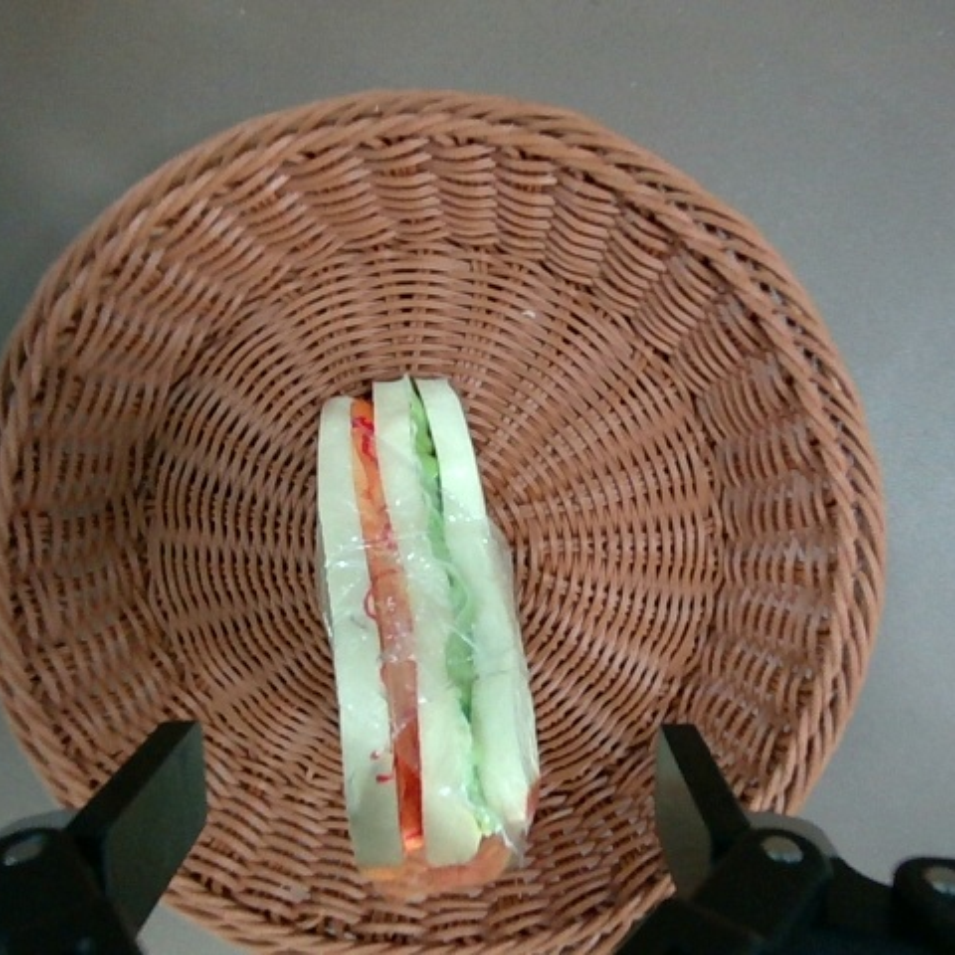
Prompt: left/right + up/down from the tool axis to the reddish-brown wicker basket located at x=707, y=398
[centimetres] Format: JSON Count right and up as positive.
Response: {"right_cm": 8.8, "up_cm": 6.5}

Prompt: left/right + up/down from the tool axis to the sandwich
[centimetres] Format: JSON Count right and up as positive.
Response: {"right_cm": -0.6, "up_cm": 0.4}

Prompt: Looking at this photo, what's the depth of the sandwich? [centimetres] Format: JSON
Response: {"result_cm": 20.4}

